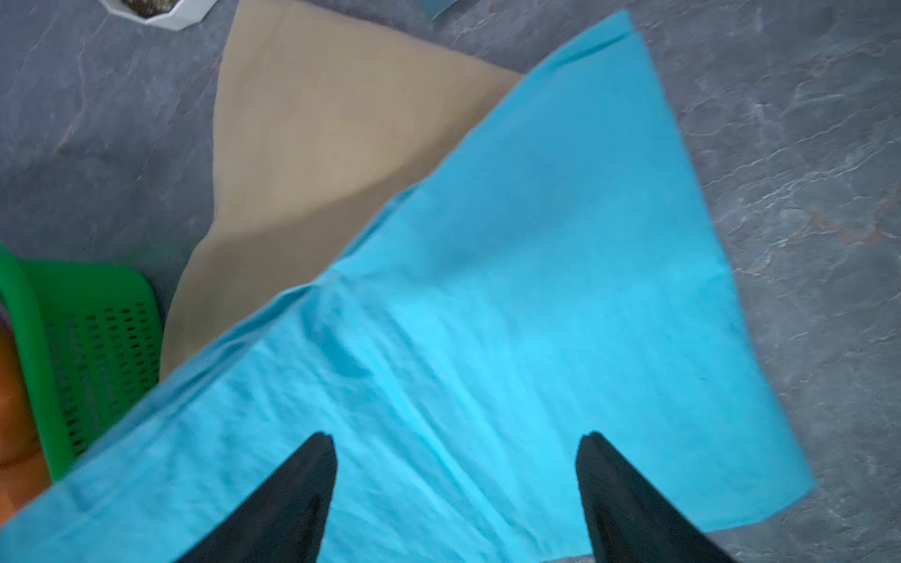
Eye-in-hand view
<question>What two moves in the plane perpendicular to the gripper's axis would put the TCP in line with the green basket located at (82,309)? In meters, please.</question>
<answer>left: 0.279, down: 0.039</answer>
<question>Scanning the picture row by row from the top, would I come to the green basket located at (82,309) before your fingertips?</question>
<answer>yes</answer>
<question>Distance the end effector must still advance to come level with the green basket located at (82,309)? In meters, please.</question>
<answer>0.138</answer>
